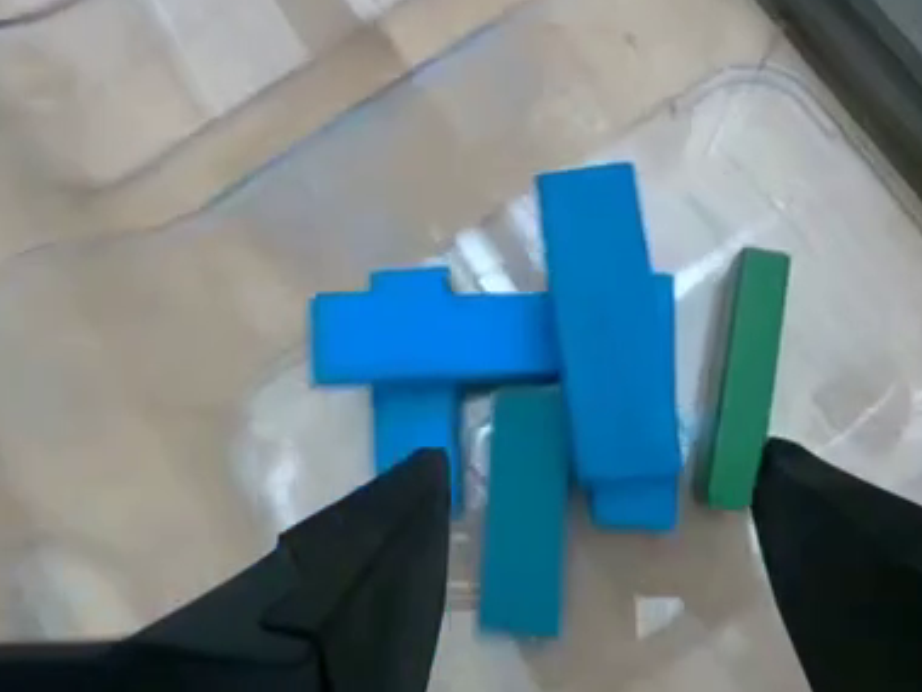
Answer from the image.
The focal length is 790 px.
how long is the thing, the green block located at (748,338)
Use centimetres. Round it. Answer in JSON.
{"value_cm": 8}
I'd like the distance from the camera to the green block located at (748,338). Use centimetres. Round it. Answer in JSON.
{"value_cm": 23}
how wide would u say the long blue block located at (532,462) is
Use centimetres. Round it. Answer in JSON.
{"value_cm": 2}
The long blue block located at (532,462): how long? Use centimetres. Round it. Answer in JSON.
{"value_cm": 7}
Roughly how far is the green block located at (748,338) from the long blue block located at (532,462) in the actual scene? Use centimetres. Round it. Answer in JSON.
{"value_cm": 7}
